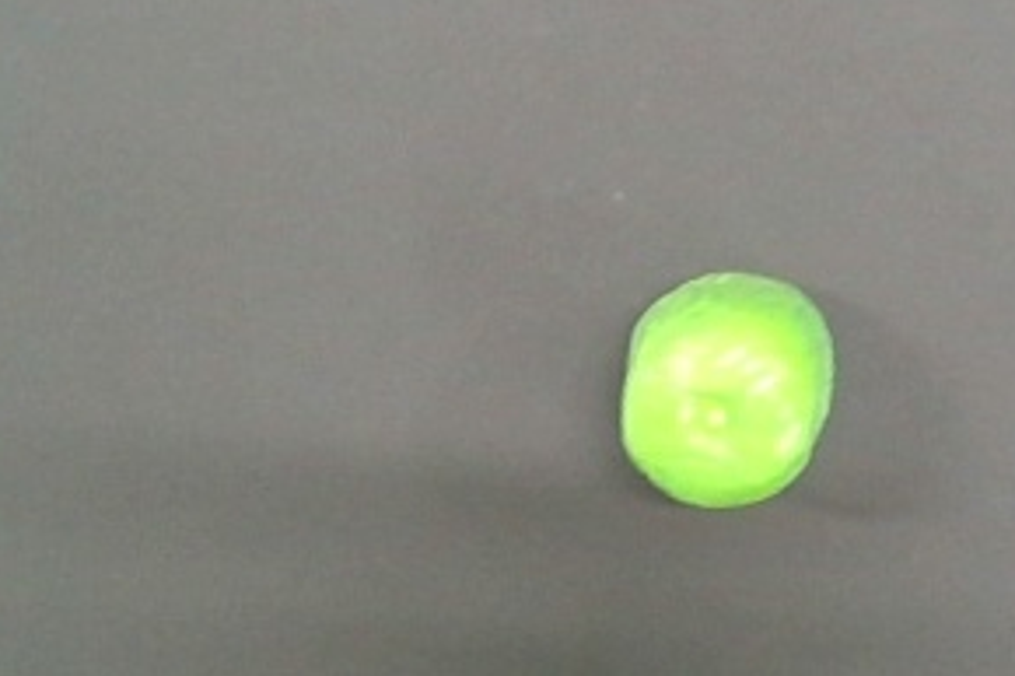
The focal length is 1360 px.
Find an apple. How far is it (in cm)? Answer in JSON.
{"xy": [729, 387], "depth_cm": 41.1}
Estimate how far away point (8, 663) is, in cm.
53.2
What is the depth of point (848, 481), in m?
0.484
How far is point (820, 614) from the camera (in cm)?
49.5
